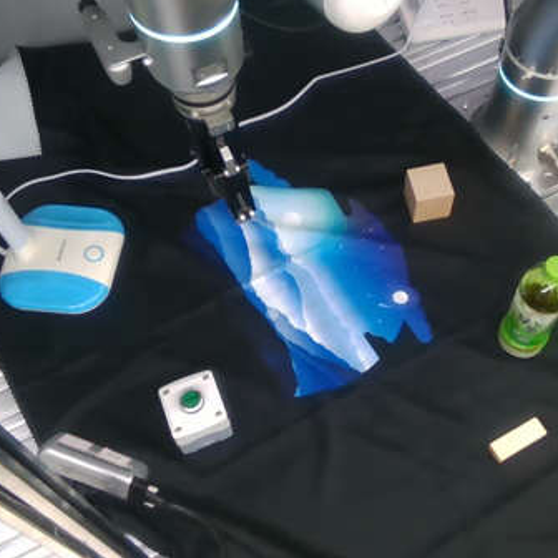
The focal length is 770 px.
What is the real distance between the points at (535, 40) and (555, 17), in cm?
4.9
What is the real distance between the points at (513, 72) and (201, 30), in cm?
53.6
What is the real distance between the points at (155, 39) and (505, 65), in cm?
56.2
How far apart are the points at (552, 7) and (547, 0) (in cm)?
1.0
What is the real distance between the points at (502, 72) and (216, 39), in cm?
53.1
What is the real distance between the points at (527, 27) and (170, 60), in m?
0.513
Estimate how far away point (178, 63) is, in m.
0.720
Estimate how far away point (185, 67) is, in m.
0.724
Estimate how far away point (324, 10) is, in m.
0.653
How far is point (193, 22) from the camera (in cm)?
67.8
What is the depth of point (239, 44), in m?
0.752
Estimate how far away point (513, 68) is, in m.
1.072
